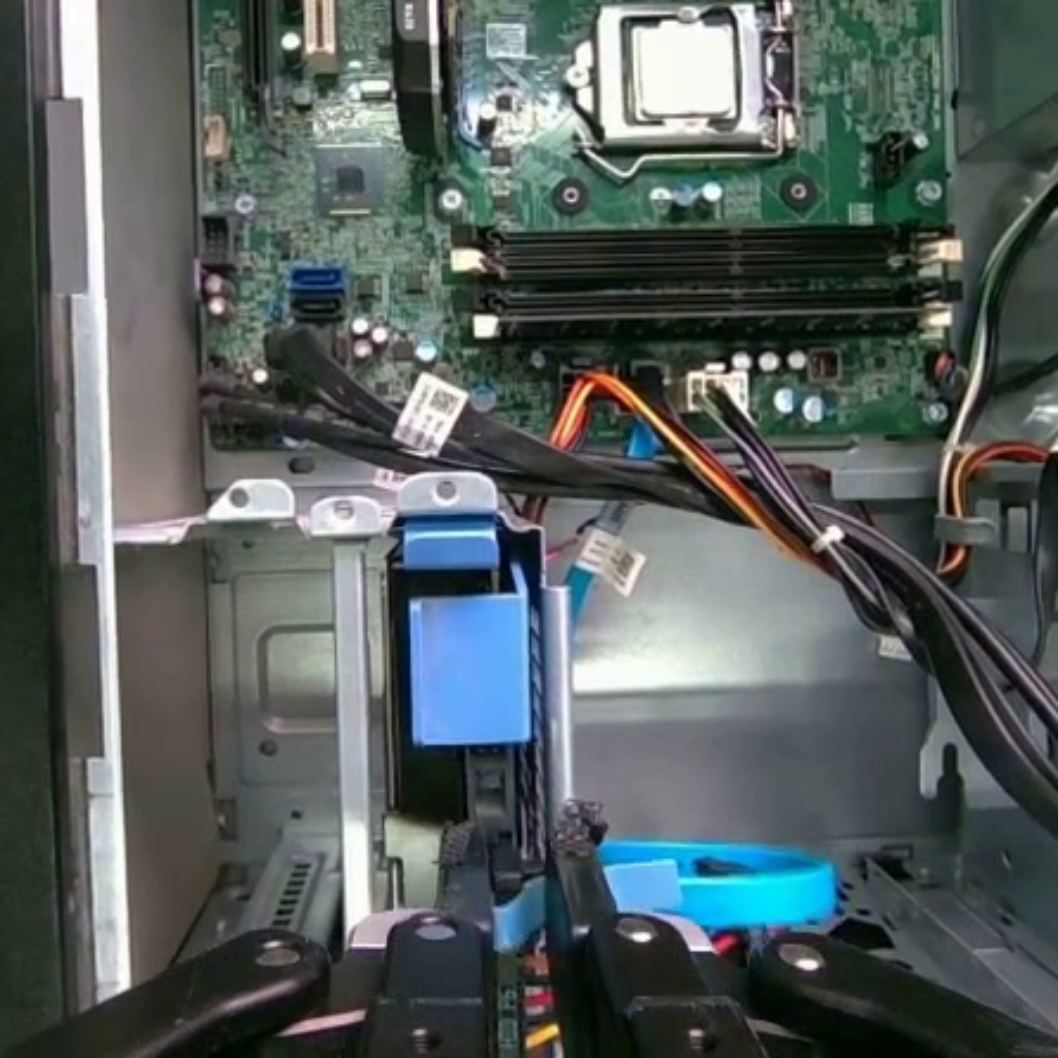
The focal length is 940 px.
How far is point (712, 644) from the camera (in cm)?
32.6
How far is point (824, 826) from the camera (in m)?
0.327
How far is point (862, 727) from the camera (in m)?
0.327
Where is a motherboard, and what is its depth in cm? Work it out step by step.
Pixel: (518, 155)
Opposite edges: (202, 180), (945, 180)
Apparent span = 945 - 202 = 743 px
True span: about 24.3 cm
Depth = focal length * true span / apparent span = 940 * 24.3 / 743 = 30.7 cm
